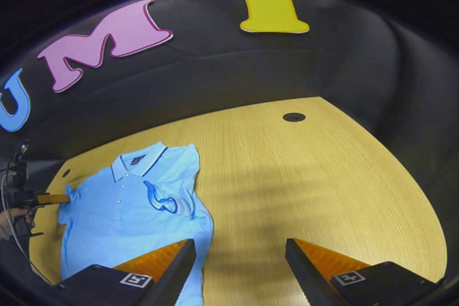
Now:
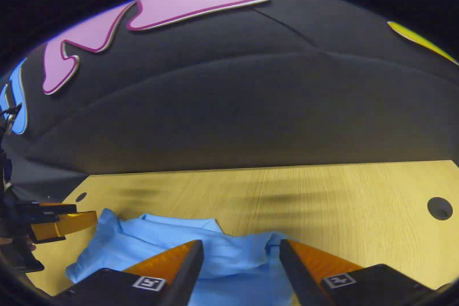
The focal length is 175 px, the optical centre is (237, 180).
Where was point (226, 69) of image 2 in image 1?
[164, 68]
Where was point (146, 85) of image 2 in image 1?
[128, 80]
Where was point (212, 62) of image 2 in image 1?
[158, 66]
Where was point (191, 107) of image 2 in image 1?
[150, 87]
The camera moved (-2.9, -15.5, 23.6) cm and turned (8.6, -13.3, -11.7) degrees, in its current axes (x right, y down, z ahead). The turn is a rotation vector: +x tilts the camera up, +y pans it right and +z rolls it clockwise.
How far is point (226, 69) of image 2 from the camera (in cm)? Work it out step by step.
Same point in image 1: (164, 68)
Lens distortion: too large to triangulate
Depth ~ 15.6 cm
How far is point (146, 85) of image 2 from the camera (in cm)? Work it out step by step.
Same point in image 1: (128, 80)
Lens distortion: too large to triangulate
Depth ~ 17.3 cm
